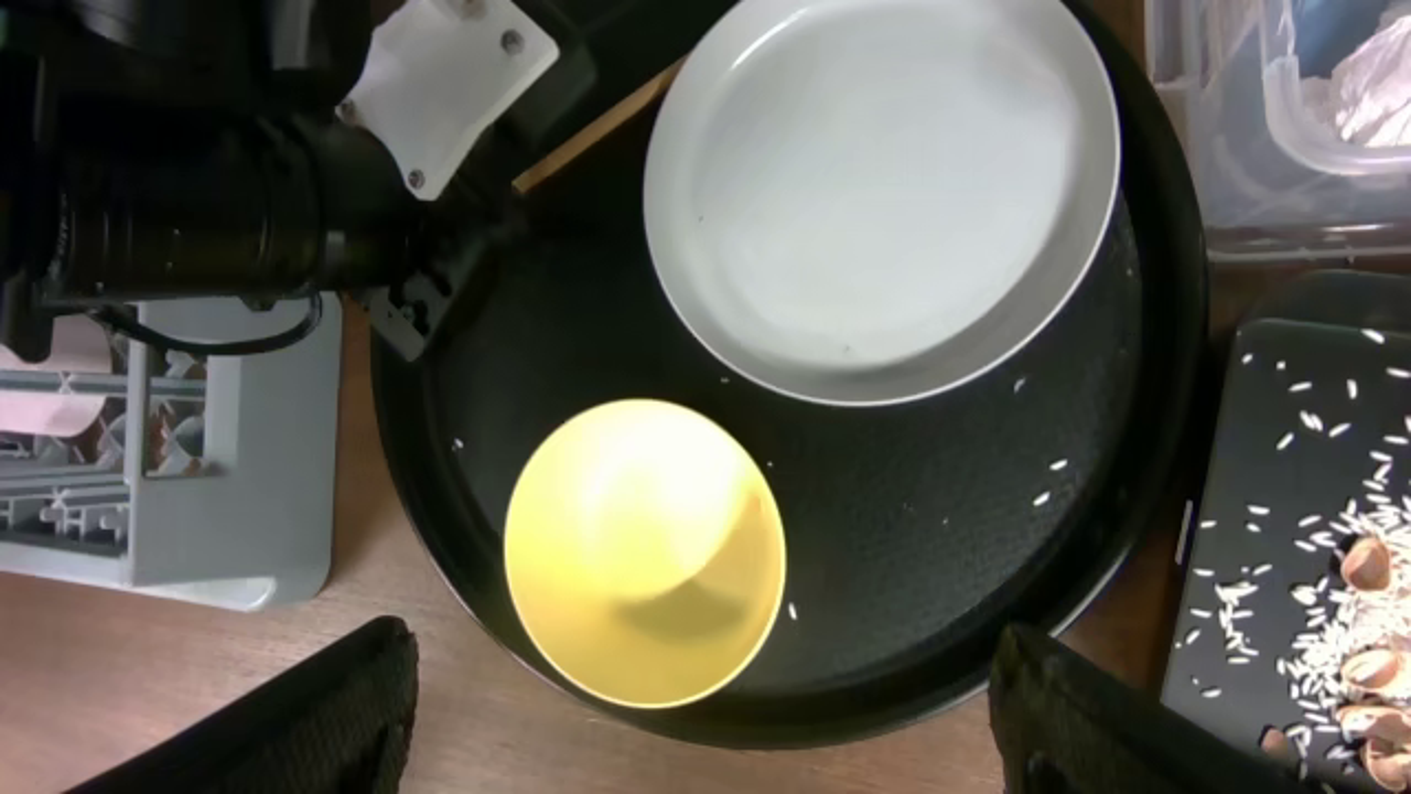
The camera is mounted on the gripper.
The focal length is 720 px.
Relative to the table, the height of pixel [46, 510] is 24 millimetres.
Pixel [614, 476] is 19 millimetres above the table.
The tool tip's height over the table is 219 millimetres.
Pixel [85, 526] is 24 millimetres above the table.
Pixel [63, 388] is 51 millimetres above the table.
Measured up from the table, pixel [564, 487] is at 28 millimetres.
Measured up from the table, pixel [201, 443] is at 66 millimetres.
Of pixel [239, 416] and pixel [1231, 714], pixel [239, 416] is higher.
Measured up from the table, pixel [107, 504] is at 23 millimetres.
